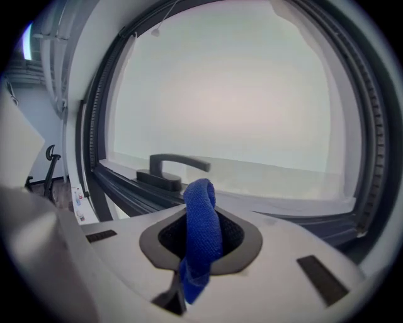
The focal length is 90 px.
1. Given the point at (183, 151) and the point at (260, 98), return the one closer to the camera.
the point at (260, 98)
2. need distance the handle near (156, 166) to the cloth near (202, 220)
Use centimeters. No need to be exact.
15 cm
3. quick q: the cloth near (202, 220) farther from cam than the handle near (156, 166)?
nope
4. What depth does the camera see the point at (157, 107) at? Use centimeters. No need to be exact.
20 cm
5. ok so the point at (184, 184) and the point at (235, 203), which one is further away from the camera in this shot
the point at (184, 184)
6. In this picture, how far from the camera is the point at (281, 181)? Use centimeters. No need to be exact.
13 cm
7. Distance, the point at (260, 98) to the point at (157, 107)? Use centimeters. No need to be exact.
22 cm
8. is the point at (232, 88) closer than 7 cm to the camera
nope
